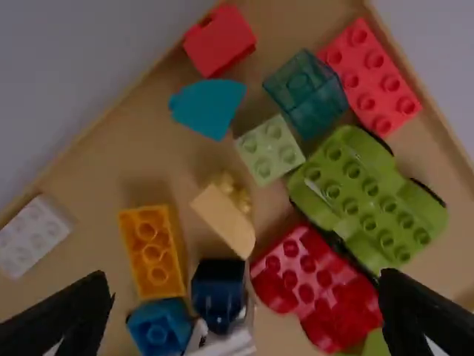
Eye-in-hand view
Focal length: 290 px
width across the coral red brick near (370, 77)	0.03 m
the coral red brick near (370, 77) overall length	0.07 m
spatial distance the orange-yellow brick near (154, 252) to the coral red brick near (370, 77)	0.17 m
